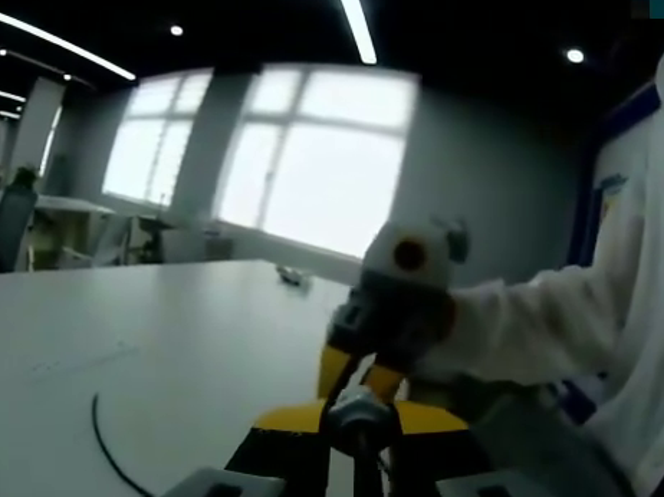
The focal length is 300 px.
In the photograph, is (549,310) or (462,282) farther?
(462,282)

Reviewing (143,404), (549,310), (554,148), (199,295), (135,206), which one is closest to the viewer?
(549,310)

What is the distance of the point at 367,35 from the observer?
1.802m

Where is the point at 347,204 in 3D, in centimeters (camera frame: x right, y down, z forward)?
(12.5, -37.1, 255.4)

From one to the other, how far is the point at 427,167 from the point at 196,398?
2327 mm

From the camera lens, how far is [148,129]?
123.45 inches

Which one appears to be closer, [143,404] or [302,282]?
[143,404]

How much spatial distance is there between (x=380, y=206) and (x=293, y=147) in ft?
3.168

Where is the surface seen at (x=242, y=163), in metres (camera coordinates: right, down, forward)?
(-0.886, -0.838, 2.817)

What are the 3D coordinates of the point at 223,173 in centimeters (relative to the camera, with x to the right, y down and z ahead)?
(-108.0, -75.0, 282.6)

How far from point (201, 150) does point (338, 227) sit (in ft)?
5.578

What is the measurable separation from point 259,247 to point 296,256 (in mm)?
381

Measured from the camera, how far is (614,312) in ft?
0.754

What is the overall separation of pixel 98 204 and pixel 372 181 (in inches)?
150.31

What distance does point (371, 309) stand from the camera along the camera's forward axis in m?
0.236

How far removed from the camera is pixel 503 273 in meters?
2.166

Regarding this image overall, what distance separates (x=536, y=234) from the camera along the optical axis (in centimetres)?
207.8

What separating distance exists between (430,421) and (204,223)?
308.0 cm

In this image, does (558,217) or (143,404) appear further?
(558,217)

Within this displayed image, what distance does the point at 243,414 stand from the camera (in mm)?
463

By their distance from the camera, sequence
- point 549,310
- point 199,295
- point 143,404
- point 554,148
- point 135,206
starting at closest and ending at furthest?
point 549,310, point 143,404, point 199,295, point 554,148, point 135,206

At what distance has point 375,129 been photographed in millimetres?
2478

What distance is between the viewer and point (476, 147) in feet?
7.263
